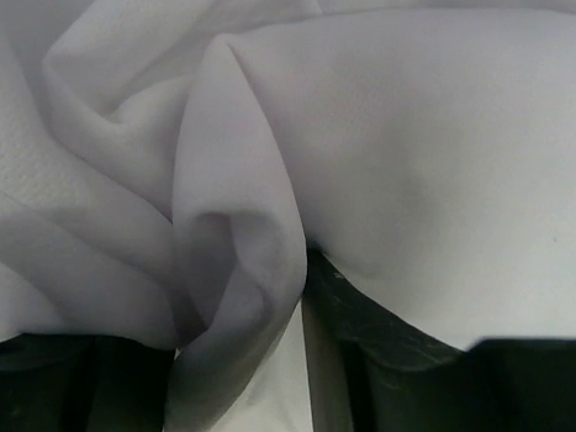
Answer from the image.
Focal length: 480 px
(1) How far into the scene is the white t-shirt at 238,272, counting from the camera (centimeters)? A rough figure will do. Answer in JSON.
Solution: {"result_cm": 12}
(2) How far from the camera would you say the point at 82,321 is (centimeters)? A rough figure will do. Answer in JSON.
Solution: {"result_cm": 9}
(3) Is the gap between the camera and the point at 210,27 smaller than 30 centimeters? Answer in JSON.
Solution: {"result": true}
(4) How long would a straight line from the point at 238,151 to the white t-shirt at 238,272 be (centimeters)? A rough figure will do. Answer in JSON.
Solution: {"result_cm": 3}
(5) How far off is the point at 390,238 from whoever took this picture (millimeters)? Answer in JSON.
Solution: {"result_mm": 147}
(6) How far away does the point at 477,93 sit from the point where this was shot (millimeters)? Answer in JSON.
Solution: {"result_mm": 138}
